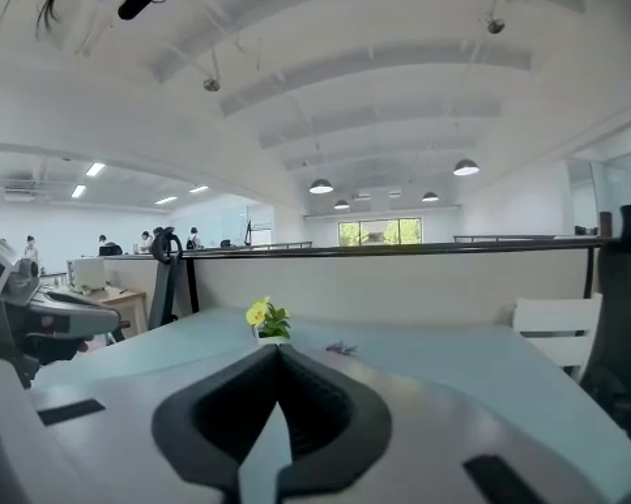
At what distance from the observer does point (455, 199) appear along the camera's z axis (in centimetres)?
479.2

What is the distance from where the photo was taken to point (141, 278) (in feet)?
3.435

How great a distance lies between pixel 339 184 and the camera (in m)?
5.569

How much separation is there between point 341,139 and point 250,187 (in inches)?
91.88

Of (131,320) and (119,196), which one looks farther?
(119,196)

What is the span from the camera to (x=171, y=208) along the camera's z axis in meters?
4.591

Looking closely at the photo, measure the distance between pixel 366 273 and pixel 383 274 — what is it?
5.7 cm

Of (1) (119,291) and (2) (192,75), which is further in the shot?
(2) (192,75)

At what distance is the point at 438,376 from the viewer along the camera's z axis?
362 millimetres

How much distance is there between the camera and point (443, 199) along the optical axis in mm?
4893

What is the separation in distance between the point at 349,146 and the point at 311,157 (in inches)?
38.79

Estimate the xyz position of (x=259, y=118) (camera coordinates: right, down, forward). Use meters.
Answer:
(-1.047, -2.714, 3.380)

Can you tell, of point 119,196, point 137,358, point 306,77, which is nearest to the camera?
point 137,358

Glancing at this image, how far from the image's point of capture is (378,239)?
5332mm

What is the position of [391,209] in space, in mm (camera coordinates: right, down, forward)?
(2083, -1143, 5265)

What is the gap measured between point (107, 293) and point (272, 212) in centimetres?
417.0

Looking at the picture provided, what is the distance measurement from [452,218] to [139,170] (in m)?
6.776

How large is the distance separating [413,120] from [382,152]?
3.374 ft

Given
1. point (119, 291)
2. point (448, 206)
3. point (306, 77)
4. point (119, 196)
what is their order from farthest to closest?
point (448, 206), point (119, 196), point (306, 77), point (119, 291)

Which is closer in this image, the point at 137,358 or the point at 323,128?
the point at 137,358

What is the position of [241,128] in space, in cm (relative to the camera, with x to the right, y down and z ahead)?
(-152.1, -268.1, 359.7)

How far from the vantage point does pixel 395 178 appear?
16.919 ft

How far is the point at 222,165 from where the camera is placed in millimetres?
3337
